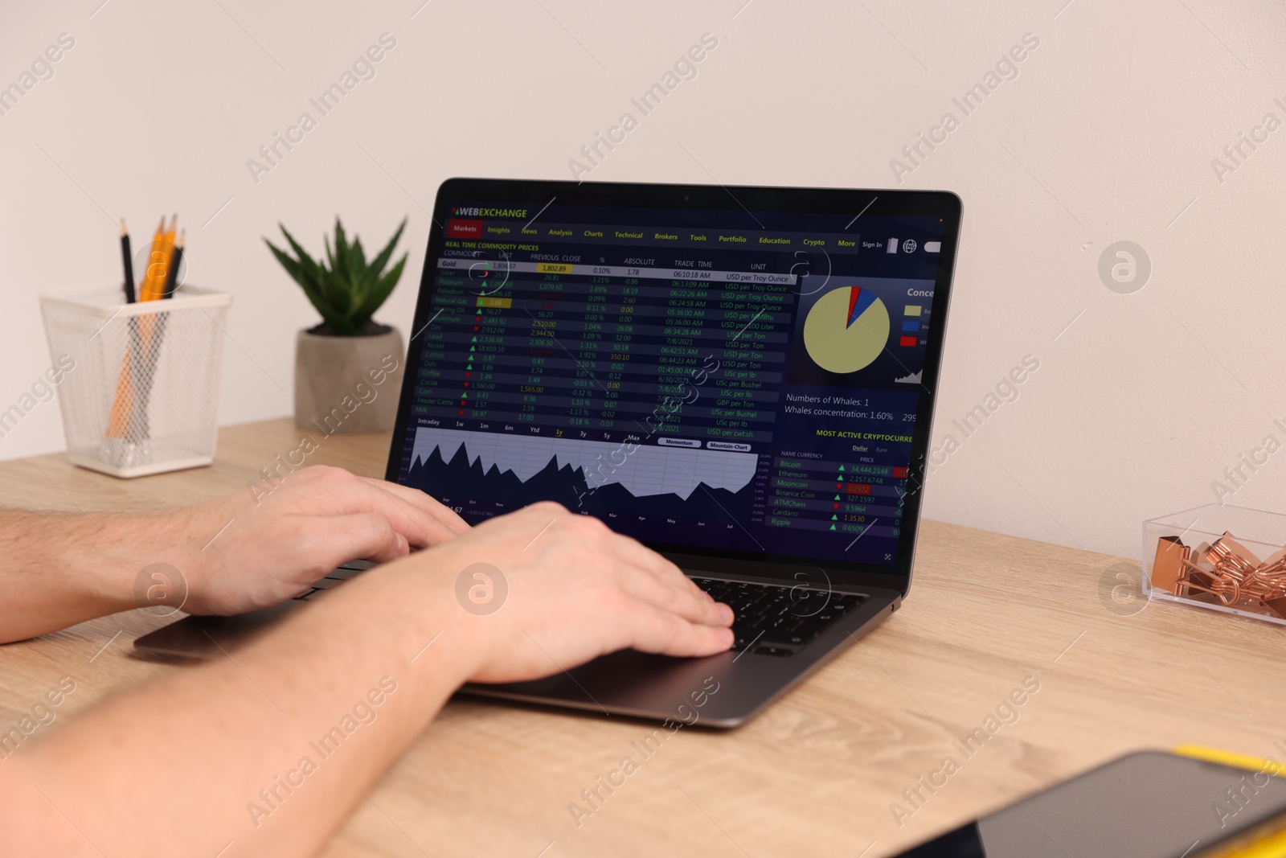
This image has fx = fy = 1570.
The image puts the laptop at 681,411 at a depth of 757mm.
The black pencil at 128,263 is approximately 6mm in width.
The real-world width of the grey concrete pot at 347,382 is close to 63mm.
The estimated width of the laptop at 681,411 is 255mm.
The Euclidean distance from the grey concrete pot at 347,382 to the black pencil at 128,263 measures 150mm.
When the laptop keyboard at 746,602 and the black pencil at 128,263 are compared by camera distance, the farther is the black pencil.
